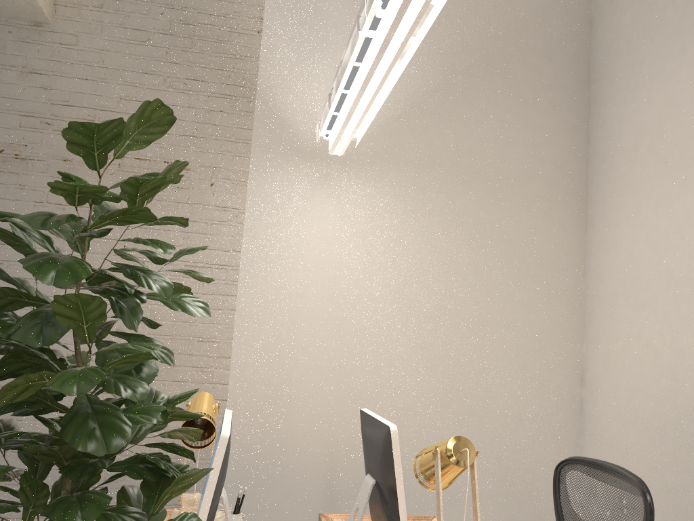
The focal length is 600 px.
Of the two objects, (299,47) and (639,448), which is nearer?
(639,448)

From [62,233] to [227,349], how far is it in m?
2.23

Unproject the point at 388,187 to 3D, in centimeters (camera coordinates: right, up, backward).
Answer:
(23, 46, -335)

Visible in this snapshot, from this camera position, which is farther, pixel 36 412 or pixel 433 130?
pixel 433 130

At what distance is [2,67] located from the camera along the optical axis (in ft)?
10.0

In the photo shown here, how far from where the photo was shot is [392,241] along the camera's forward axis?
3.32 m

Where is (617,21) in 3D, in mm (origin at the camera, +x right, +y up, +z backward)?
(1537, 1413, -3421)

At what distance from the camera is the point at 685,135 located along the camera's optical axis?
2790 millimetres

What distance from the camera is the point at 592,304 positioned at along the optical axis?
3.40 metres

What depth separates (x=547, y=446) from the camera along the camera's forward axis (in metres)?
3.35

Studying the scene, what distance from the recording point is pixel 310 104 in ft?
10.9

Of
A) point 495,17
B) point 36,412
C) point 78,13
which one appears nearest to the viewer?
point 36,412

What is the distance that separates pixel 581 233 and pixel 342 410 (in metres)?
1.73

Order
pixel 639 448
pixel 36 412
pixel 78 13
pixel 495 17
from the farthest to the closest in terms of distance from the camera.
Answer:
pixel 495 17
pixel 78 13
pixel 639 448
pixel 36 412

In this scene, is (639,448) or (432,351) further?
(432,351)

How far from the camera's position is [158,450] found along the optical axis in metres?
2.99

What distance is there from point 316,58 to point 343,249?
42.7 inches

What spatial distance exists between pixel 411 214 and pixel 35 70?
2.10 metres

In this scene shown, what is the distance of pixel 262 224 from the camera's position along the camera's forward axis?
3200 millimetres

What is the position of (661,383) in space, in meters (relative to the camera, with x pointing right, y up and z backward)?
(1.46, -0.53, -2.80)

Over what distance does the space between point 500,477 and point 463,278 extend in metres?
1.11

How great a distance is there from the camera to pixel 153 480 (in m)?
0.87

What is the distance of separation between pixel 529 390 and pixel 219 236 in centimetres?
190
